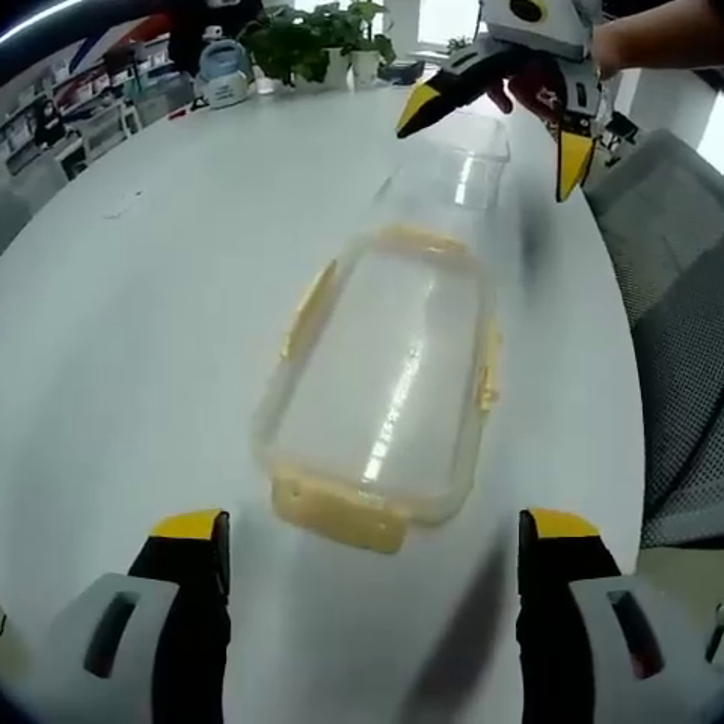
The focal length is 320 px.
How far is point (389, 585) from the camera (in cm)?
12.0
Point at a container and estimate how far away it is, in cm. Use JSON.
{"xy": [383, 388], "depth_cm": 17.1}
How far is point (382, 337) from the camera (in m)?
0.188
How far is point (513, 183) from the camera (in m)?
0.317
